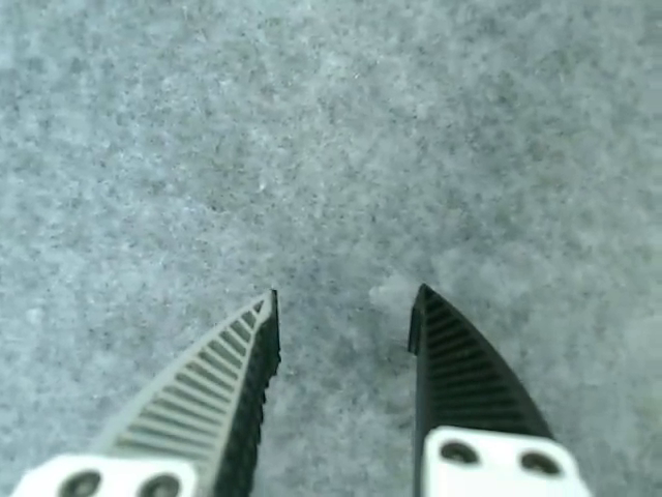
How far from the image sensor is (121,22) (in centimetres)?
13.2

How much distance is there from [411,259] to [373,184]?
0.084 feet

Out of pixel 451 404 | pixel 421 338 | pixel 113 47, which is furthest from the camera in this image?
pixel 113 47

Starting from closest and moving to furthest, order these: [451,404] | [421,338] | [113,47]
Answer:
[451,404] → [421,338] → [113,47]

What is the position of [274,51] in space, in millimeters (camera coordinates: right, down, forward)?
(-16, -58, 137)

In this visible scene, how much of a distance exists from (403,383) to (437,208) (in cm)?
5.6

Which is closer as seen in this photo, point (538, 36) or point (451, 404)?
point (451, 404)

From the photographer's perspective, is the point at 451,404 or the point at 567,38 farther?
the point at 567,38

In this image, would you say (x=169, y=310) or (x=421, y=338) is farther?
(x=169, y=310)

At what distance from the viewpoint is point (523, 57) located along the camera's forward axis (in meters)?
0.144

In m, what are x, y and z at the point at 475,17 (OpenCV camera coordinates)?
(0.044, -0.070, 0.142)

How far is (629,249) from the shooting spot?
0.152 meters

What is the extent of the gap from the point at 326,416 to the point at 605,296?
9.8 centimetres

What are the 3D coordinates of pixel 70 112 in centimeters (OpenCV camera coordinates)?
(-7.3, -3.9, 13.2)

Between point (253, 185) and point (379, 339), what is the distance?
61 mm

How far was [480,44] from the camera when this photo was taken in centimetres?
14.2

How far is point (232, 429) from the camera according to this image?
85mm

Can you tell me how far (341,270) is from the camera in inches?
5.62

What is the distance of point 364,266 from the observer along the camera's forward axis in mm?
143

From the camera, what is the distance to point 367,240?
0.469 ft

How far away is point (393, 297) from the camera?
0.145m

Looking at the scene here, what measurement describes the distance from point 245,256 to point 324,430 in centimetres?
6.0

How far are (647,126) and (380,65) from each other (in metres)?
0.088
